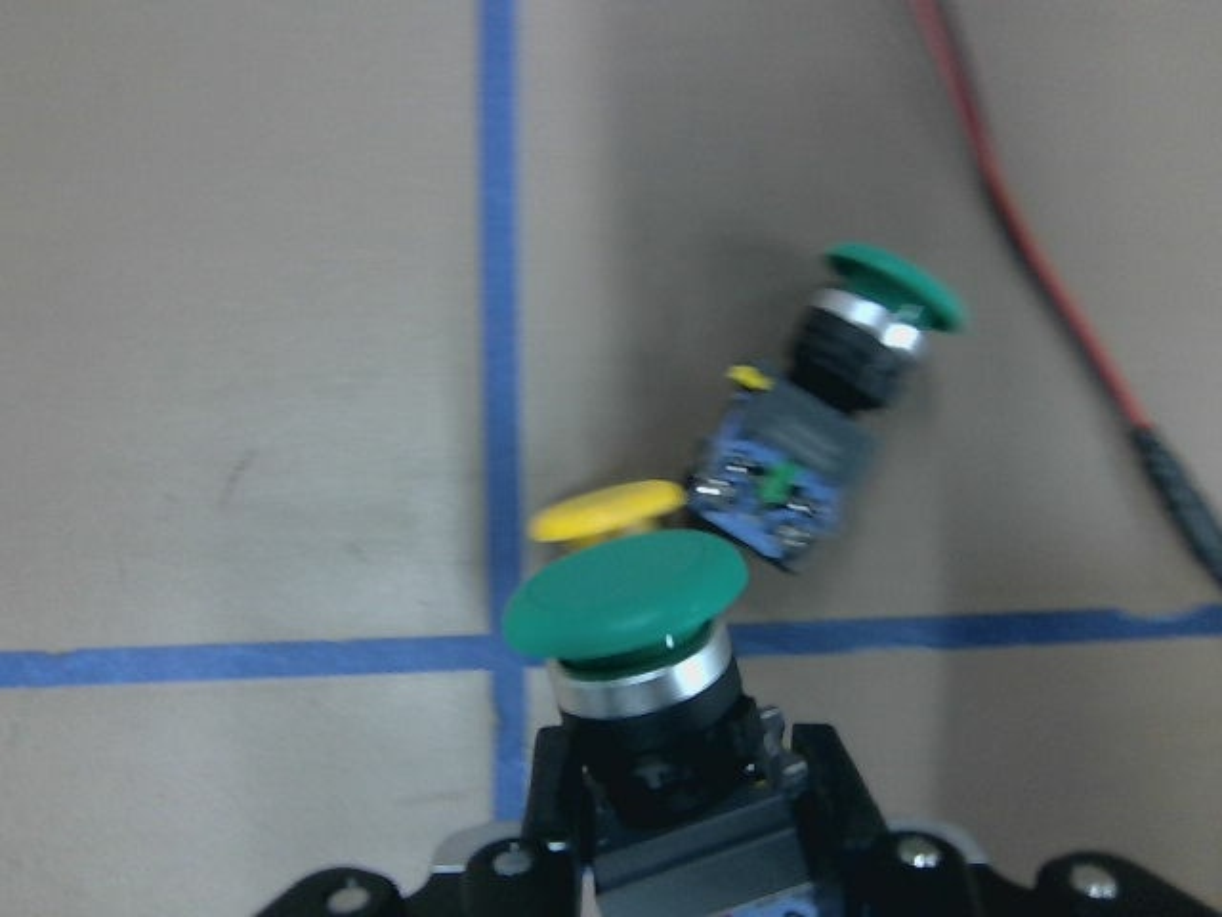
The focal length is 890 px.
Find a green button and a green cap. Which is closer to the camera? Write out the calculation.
Green button: at (634, 593), depth ~ 14.2 cm
Green cap: at (875, 276), depth ~ 21.3 cm
Depths: 14.2 < 21.3
Answer: green button
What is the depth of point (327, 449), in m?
0.24
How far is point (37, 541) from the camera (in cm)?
23.2
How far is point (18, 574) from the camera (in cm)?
23.2
